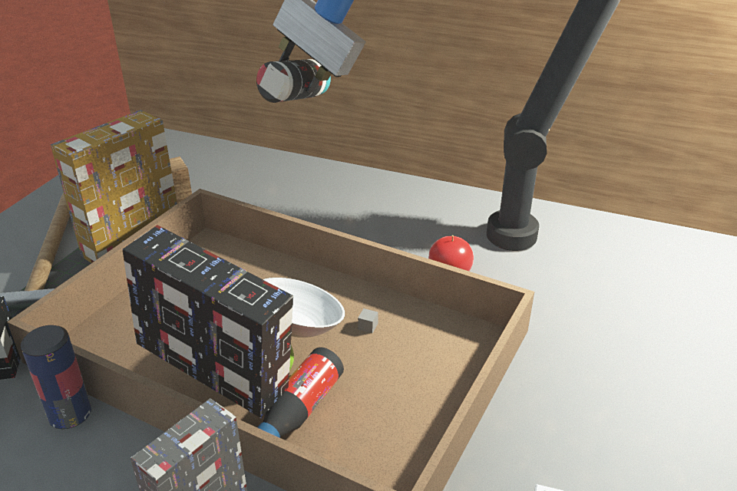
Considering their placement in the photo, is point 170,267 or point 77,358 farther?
point 77,358

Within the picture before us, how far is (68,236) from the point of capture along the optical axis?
126.2cm

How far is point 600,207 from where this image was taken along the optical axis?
1.332 meters

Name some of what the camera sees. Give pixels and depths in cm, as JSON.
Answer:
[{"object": "bottle", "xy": [303, 392], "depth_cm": 89.4}, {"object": "cube", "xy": [368, 321], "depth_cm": 104.3}]

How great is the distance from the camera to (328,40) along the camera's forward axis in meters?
1.096

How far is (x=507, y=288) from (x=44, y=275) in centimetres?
71.9

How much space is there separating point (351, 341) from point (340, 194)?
1.372 feet

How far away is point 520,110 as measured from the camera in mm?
1287

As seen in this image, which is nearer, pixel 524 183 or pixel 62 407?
pixel 62 407

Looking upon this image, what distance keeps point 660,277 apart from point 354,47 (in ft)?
2.012

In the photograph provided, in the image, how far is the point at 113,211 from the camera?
1.156m

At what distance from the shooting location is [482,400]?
89.9cm

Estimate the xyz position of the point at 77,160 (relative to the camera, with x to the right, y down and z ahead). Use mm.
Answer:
(-432, -126, 1072)

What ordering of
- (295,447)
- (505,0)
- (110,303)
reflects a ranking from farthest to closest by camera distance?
(505,0) → (110,303) → (295,447)

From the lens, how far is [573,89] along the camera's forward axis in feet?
4.042

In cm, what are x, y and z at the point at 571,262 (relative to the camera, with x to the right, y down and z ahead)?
(33.9, 2.9, 120.3)

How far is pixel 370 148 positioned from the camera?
56.94 inches

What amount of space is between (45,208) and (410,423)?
2.729 feet
